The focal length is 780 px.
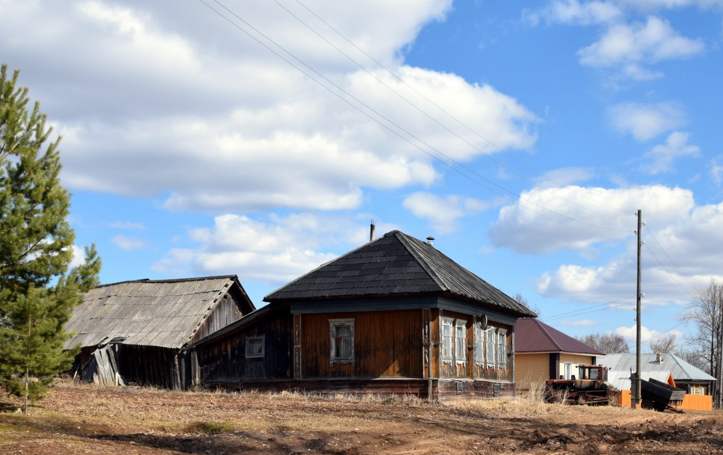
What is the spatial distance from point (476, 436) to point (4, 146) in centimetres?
1101

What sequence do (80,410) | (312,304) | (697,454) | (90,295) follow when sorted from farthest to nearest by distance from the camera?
(90,295), (312,304), (80,410), (697,454)

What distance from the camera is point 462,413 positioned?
68.0 ft

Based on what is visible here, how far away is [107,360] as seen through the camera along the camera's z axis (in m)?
33.3

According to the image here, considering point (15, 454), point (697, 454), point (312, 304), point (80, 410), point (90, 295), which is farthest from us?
point (90, 295)

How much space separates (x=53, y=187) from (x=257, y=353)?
13.9 meters

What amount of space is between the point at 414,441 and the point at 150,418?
19.3 ft

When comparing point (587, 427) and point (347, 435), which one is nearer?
point (347, 435)

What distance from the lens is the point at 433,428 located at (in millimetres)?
16810

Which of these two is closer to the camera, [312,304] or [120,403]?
[120,403]

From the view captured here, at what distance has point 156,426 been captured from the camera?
15002 mm

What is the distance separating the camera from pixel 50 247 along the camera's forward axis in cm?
1566

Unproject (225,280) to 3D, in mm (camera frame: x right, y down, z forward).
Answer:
(-6312, 2506, 36545)

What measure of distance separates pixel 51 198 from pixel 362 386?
12983mm

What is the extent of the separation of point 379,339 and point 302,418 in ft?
27.6

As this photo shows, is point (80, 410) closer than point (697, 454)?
No

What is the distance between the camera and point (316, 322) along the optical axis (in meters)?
26.8

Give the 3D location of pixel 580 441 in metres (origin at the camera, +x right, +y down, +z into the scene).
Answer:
(4.30, 4.19, 15.01)

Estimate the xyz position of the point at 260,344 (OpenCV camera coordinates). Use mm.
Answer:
(-3635, 4248, 28219)

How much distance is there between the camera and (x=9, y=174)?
609 inches

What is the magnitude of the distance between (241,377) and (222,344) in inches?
65.5

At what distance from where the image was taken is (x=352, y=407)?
68.4 feet

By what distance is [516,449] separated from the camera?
539 inches
